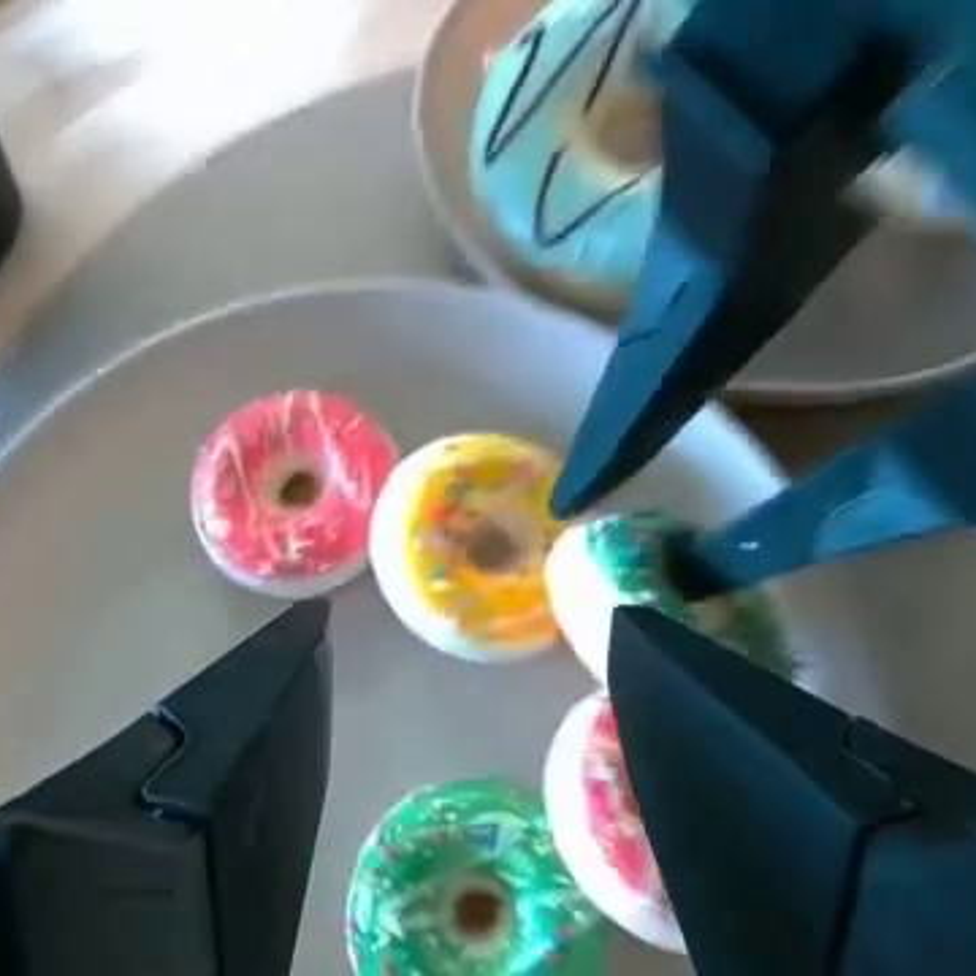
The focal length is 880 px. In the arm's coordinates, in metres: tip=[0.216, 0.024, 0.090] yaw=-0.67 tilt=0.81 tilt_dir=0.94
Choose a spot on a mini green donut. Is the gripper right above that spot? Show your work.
Mini green donut: at (470, 906)
Spot straight below the gripper: (473, 768)
Offset right in the picture ≈ -0.001 m
Offset up in the picture ≈ -0.028 m
Picture right, in the arm's axes = (cos(yaw), sin(yaw)) = (cos(-0.67), sin(-0.67)) = (0.784, -0.621)
Picture up, in the arm's axes = (-sin(yaw), cos(yaw)) = (0.621, 0.784)
Move = offset right × picture right + offset up × picture up = -0.001 × (0.784, -0.621) + (-0.028) × (0.621, 0.784) = (-0.018, -0.021) m
New position = tip + move = (0.216, 0.024) + (-0.018, -0.021) = (0.198, 0.003) m
Distance to move = √((-0.018)² + (-0.021)²) = 0.028 m
Lined up (within 0.02 m)? 0.028 ≥ 0.02, so no
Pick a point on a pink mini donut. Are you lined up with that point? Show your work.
Pink mini donut: at (296, 459)
Spot straight below the gripper: (473, 768)
Offset right in the picture ≈ -0.040 m
Offset up in the picture ≈ 0.069 m
Picture right, in the arm's axes = (cos(yaw), sin(yaw)) = (cos(-0.67), sin(-0.67)) = (0.784, -0.621)
Picture up, in the arm's axes = (-sin(yaw), cos(yaw)) = (0.621, 0.784)
Move = offset right × picture right + offset up × picture up = -0.040 × (0.784, -0.621) + 0.069 × (0.621, 0.784) = (0.011, 0.079) m
New position = tip + move = (0.216, 0.024) + (0.011, 0.079) = (0.227, 0.103) m
Distance to move = √(0.011² + 0.079²) = 0.080 m
Lined up (within 0.02 m)? 0.080 ≥ 0.02, so no
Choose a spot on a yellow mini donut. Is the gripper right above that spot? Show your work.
Yellow mini donut: at (464, 527)
Spot straight below the gripper: (473, 768)
Offset right in the picture ≈ -0.001 m
Offset up in the picture ≈ 0.046 m
Picture right, in the arm's axes = (cos(yaw), sin(yaw)) = (cos(-0.67), sin(-0.67)) = (0.784, -0.621)
Picture up, in the arm's axes = (-sin(yaw), cos(yaw)) = (0.621, 0.784)
Move = offset right × picture right + offset up × picture up = -0.001 × (0.784, -0.621) + 0.046 × (0.621, 0.784) = (0.028, 0.037) m
New position = tip + move = (0.216, 0.024) + (0.028, 0.037) = (0.244, 0.061) m
Distance to move = √(0.028² + 0.037²) = 0.046 m
Lined up (within 0.02 m)? 0.046 ≥ 0.02, so no
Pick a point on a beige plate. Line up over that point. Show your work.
Beige plate: at (923, 310)
Spot straight below the gripper: (473, 768)
Offset right in the picture ≈ 0.117 m
Offset up in the picture ≈ 0.110 m
Picture right, in the arm's axes = (cos(yaw), sin(yaw)) = (cos(-0.67), sin(-0.67)) = (0.784, -0.621)
Picture up, in the arm's axes = (-sin(yaw), cos(yaw)) = (0.621, 0.784)
Move = offset right × picture right + offset up × picture up = 0.117 × (0.784, -0.621) + 0.110 × (0.621, 0.784) = (0.160, 0.014) m
New position = tip + move = (0.216, 0.024) + (0.160, 0.014) = (0.376, 0.038) m
Distance to move = √(0.160² + 0.014²) = 0.161 m
Already lined up (within 0.02 m)? 0.161 ≥ 0.02, so no
